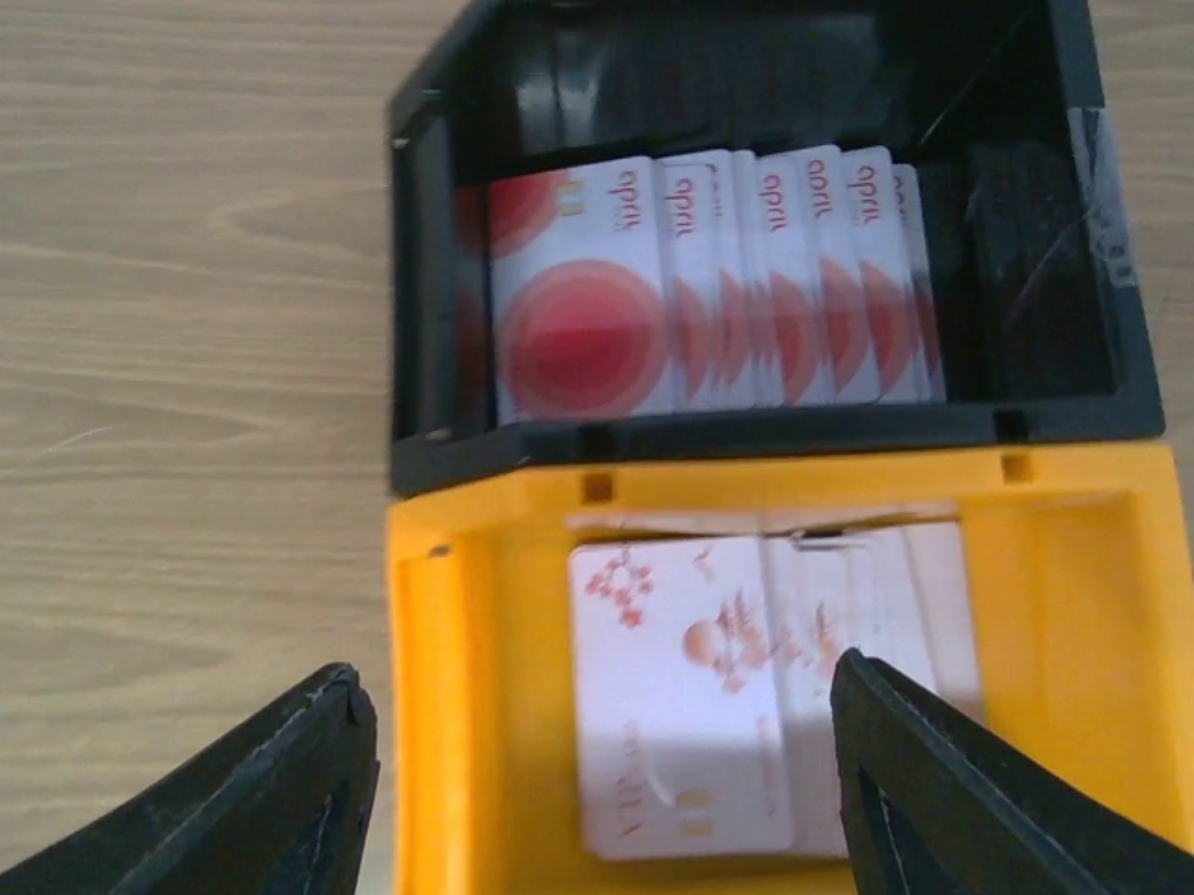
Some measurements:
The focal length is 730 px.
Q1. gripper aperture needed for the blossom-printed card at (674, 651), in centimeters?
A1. 5.5

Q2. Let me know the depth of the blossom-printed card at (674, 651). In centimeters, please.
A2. 20.4

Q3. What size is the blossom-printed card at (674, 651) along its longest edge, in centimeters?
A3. 8.5

